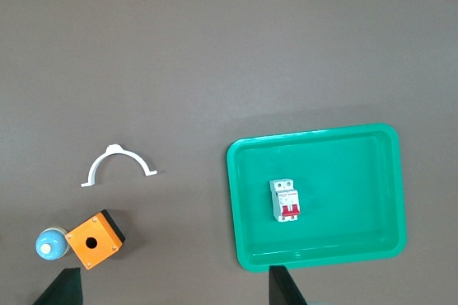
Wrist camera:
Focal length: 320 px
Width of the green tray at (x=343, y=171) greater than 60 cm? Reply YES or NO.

NO

